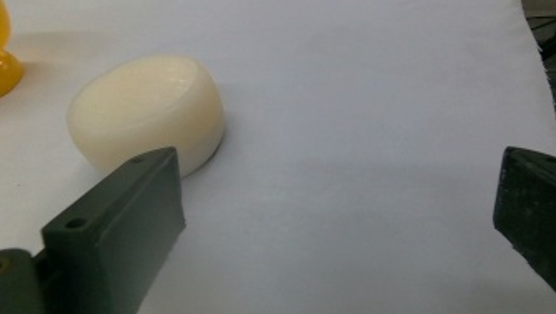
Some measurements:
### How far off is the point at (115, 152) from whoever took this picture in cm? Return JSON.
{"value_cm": 14.8}

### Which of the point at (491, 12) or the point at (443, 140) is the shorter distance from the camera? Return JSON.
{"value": "point at (443, 140)"}

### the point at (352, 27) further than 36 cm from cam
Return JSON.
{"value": false}

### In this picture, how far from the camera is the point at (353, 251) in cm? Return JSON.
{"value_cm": 13.4}

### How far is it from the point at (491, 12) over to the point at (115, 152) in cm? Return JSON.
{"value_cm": 24.3}

